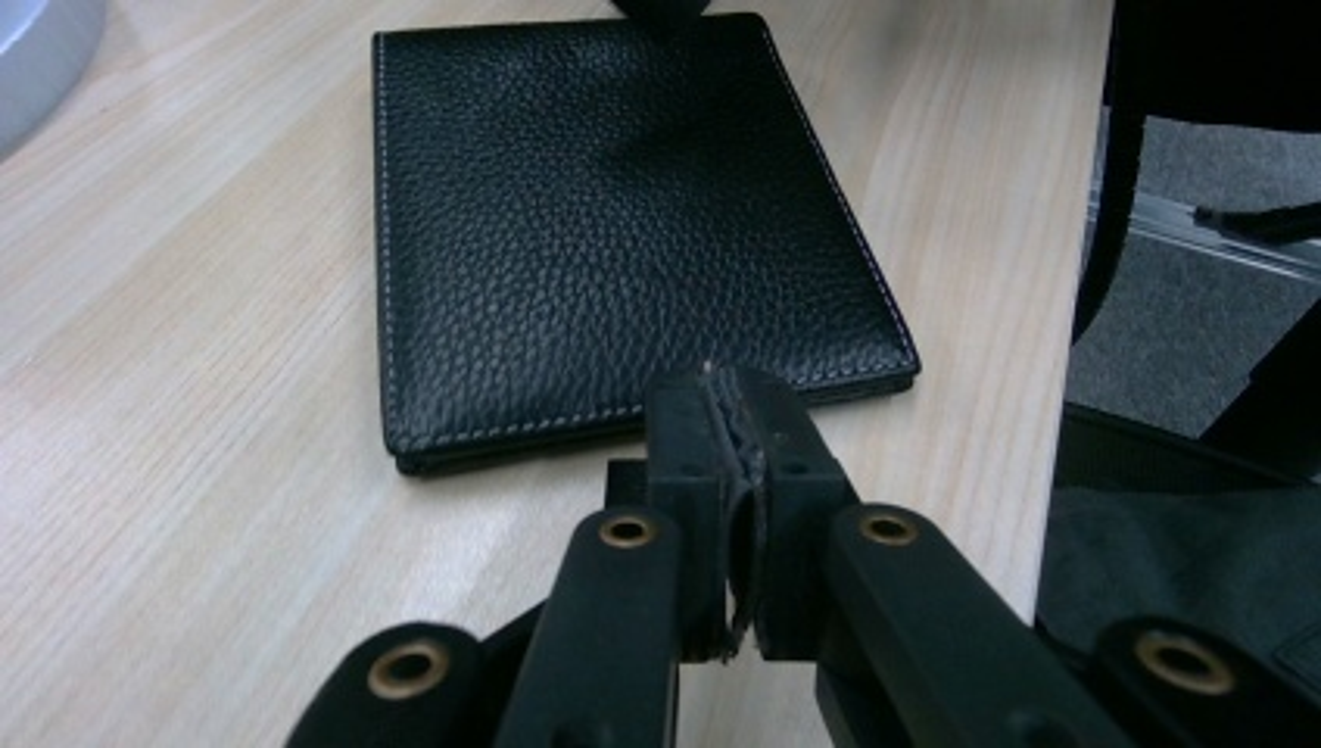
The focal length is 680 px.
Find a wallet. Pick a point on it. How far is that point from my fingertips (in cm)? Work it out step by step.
Where the fingertips would meet: pixel (718, 419), depth ≈ 11.4 cm
Wallet: pixel (621, 241), depth ≈ 13.9 cm
Forward = object depth - fingertip depth = 13.9 - 11.4 = 2.5 cm
Right of the fingertips ≈ -1.8 cm
Down from the fingertips ≈ -3.5 cm
Distance = √(forward² + right² + down²) = √(2.5² + (-1.8)² + (-3.5)²) = 4.7 cm
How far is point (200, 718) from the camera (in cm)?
10.0
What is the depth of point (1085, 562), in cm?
21.7
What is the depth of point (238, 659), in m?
0.104
